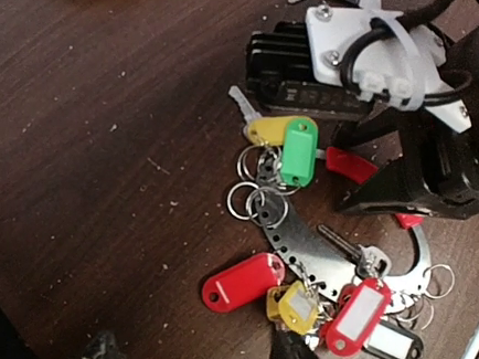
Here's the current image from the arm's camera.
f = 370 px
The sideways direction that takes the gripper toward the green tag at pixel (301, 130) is right.
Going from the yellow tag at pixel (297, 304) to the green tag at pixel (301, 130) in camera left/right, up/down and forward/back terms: 0.7 in to the right, 3.6 in up and 2.4 in forward.
